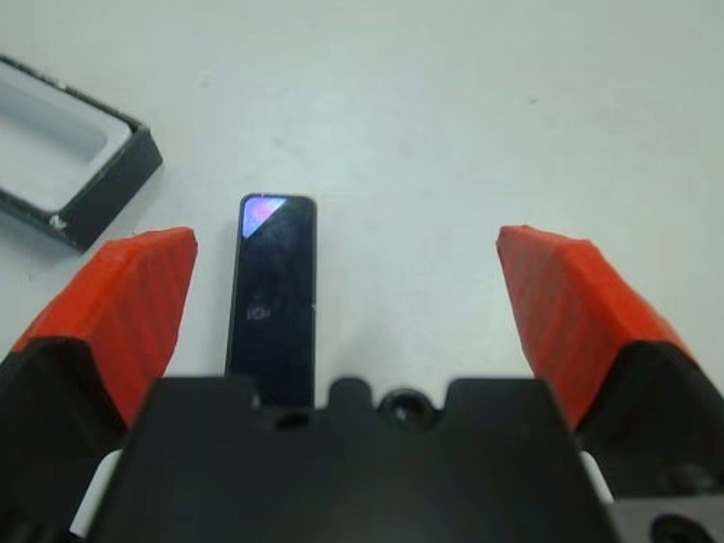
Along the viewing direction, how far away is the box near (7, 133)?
16.0 cm

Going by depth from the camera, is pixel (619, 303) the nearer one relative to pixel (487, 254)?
yes

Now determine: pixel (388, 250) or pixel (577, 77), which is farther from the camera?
pixel (577, 77)

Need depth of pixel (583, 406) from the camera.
8.5 cm

